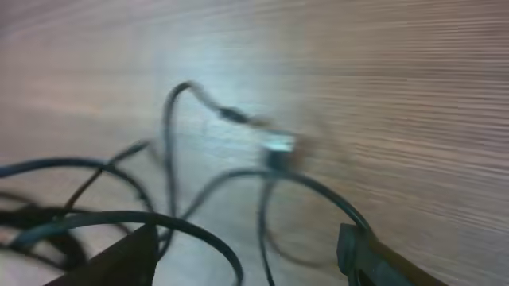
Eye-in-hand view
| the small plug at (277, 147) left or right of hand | right |
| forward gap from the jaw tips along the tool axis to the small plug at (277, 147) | 10 cm |
